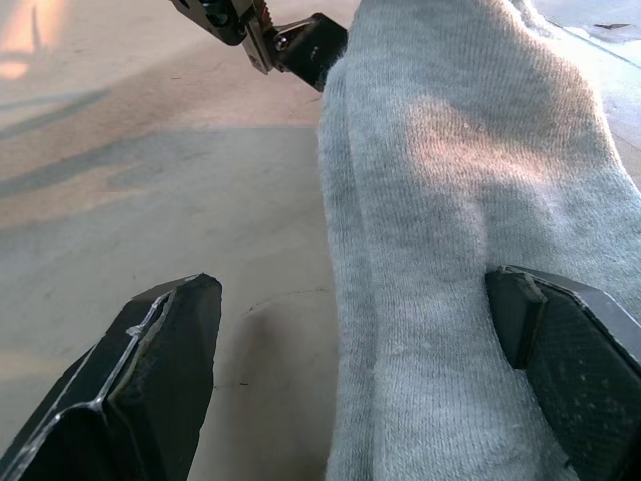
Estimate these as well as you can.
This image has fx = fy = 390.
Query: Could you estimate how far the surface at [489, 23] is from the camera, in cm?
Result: 10.9 cm
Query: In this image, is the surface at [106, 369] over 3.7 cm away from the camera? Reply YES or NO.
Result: YES
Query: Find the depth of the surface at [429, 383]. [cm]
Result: 8.4 cm
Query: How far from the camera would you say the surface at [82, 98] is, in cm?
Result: 20.2 cm
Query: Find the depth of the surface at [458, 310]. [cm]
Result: 9.2 cm
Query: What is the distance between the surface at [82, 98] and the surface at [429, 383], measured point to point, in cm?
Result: 21.6 cm
